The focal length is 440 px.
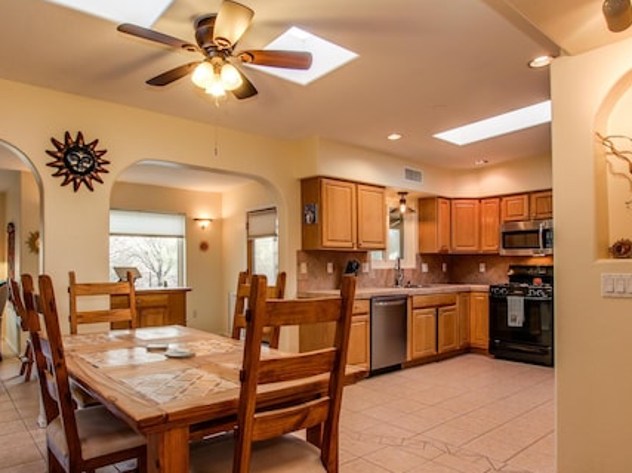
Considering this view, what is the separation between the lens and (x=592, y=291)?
2296 millimetres

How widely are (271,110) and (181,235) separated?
13.8 ft

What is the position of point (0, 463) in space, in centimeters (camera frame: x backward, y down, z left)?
(-250, 138, 191)

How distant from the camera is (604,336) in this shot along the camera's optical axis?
88.5 inches

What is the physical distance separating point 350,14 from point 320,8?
0.56ft

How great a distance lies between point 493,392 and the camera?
162 inches

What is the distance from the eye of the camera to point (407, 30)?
2.59 m

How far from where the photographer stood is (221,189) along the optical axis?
7.64m

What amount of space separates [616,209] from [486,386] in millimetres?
2537

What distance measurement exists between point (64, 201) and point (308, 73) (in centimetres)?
214

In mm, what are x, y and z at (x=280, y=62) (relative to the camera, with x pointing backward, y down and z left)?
(-2413, -943, 198)

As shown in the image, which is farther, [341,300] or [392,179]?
[392,179]

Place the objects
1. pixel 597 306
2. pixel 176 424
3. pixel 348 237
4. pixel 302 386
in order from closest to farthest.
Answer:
pixel 176 424
pixel 302 386
pixel 597 306
pixel 348 237

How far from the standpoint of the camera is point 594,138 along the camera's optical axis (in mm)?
2322

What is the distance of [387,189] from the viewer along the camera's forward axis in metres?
5.76

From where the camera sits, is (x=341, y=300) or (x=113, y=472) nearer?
(x=341, y=300)

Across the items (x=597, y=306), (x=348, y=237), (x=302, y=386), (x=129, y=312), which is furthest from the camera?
(x=348, y=237)

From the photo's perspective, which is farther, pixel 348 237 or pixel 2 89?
pixel 348 237

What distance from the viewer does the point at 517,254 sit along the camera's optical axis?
19.0ft

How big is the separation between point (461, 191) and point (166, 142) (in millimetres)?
4278

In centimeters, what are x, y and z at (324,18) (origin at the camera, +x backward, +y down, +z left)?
(-246, -120, -4)

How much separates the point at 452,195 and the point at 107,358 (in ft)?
17.8

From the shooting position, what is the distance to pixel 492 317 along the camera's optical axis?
5.60m
